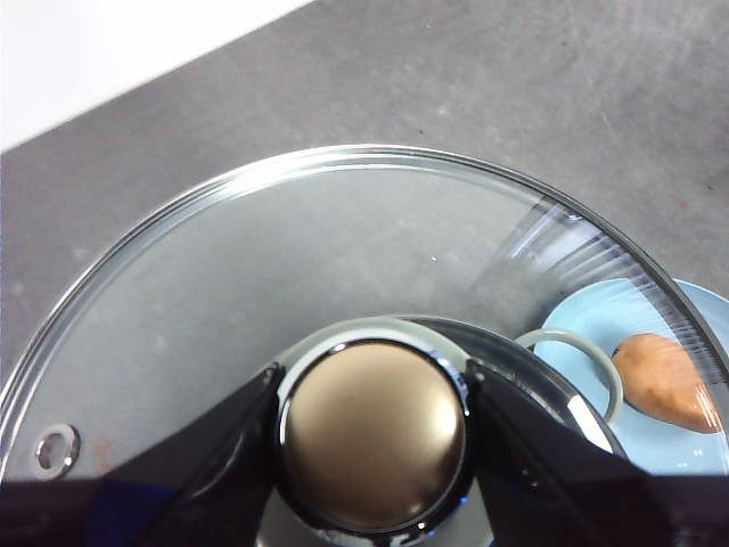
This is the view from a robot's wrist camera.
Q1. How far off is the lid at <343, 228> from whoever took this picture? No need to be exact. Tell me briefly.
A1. Somewhere near 51 cm.

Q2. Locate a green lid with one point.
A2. I can't see the green lid here.

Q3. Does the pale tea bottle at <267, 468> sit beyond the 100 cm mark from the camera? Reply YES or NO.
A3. The camera can't see the pale tea bottle from here.

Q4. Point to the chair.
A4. This image doesn't seem to have a chair in it.

